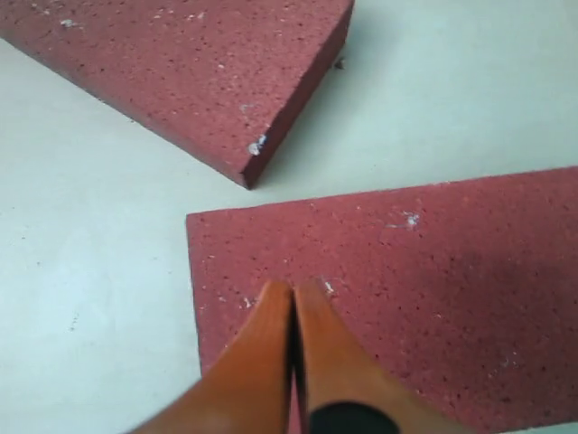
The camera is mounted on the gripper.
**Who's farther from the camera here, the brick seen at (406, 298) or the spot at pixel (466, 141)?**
spot at pixel (466, 141)

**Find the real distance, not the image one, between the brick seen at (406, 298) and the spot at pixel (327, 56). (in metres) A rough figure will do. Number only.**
0.14

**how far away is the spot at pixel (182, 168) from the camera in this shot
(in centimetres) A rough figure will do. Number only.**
28

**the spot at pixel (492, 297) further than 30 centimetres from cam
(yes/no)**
No.

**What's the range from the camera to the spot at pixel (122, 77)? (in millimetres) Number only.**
233

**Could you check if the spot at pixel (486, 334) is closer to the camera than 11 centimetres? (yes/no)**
No.

